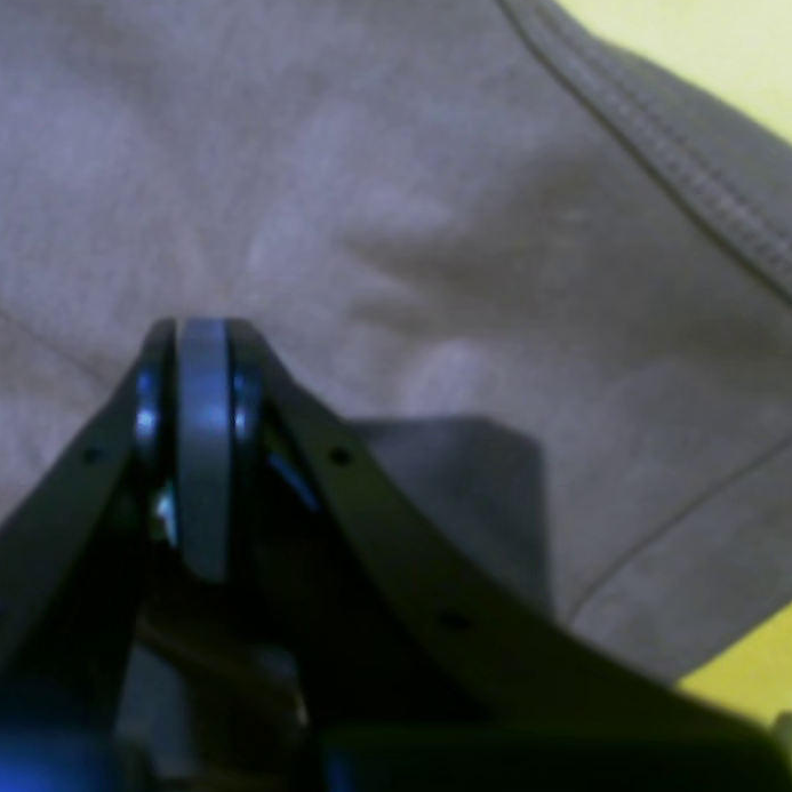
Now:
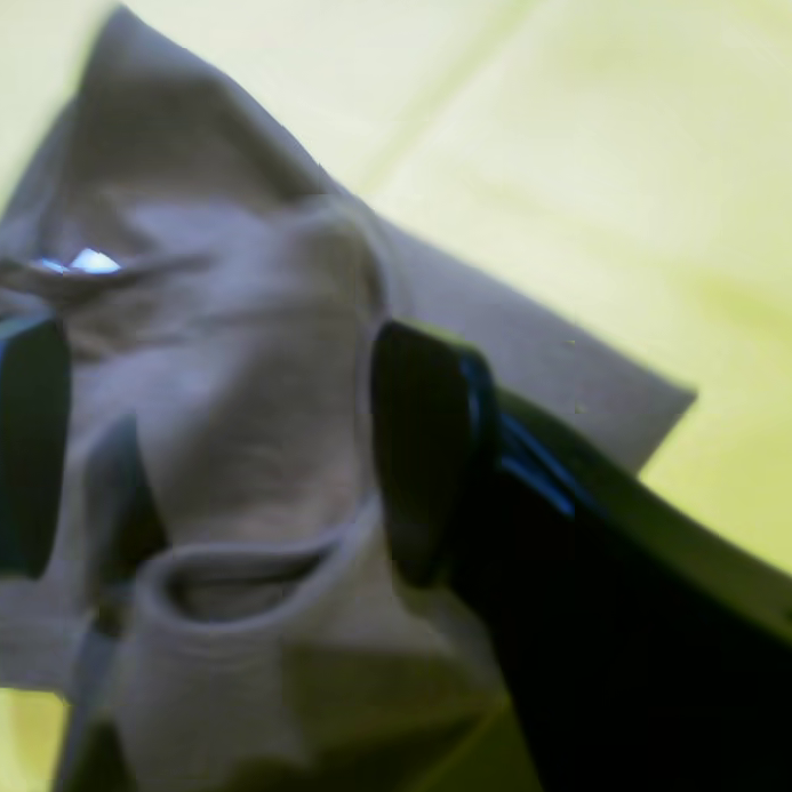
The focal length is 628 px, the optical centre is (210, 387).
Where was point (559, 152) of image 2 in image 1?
out of view
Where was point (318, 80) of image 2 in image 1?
out of view
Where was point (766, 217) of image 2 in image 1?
out of view
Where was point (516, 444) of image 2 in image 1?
on the gripper
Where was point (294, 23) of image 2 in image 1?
out of view
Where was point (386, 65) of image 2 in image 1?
out of view
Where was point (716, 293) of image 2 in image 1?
out of view
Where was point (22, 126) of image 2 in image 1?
out of view
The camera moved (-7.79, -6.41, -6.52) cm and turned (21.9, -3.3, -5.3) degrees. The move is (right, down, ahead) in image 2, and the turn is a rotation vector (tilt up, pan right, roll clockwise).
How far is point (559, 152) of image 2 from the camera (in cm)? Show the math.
Same point in image 1: out of view, so can't triangulate
Estimated depth ≈ 22.8 cm
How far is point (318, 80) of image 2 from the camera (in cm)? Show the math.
Same point in image 1: out of view, so can't triangulate
Estimated depth ≈ 25.1 cm
